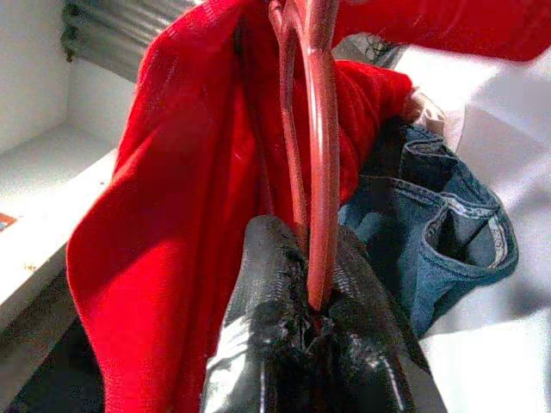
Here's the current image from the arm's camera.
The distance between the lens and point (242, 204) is 15.4 cm.
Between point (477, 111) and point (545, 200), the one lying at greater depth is point (477, 111).
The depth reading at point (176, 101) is 14.6 cm.
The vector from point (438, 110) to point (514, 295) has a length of 24.7 cm.
